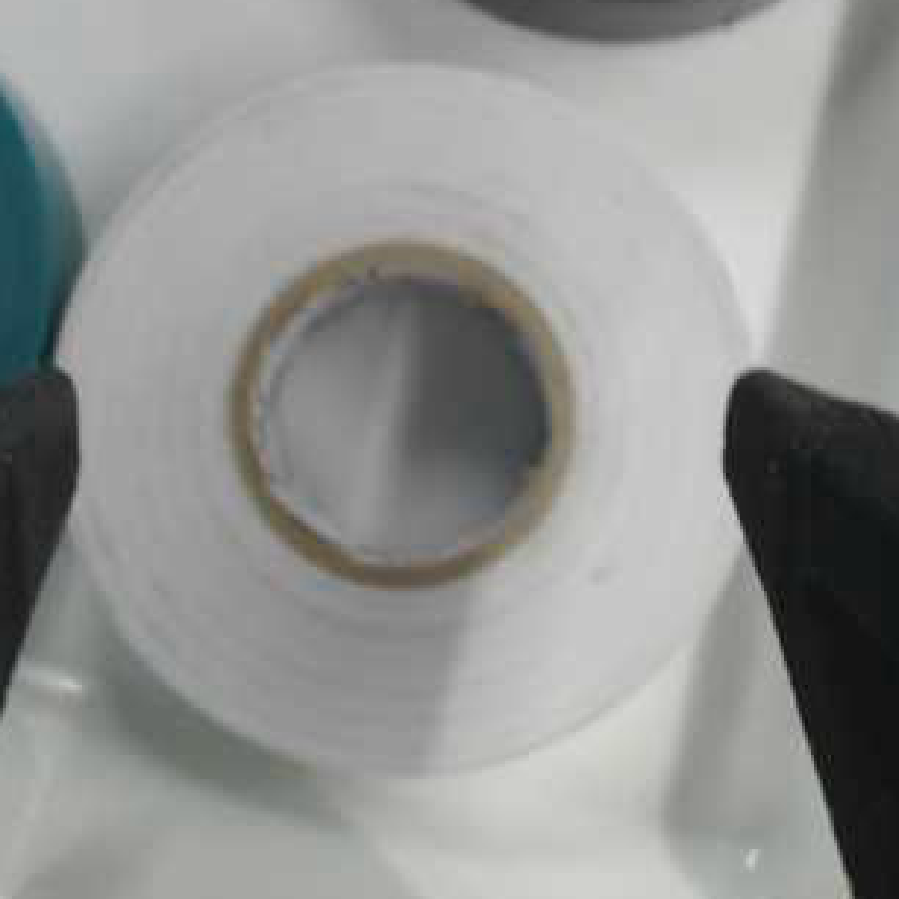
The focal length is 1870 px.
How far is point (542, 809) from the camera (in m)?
0.211
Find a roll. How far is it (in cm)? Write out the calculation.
Position in the image: (401, 348)
Edges: (402, 69), (402, 774)
Apparent span = 774 - 69 = 705 px
Actual span ≈ 7.5 cm
Distance = focal length * actual span / apparent span = 1870 * 7.5 / 705 = 19.9 cm
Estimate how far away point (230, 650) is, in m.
0.195
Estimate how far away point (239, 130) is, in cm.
20.2
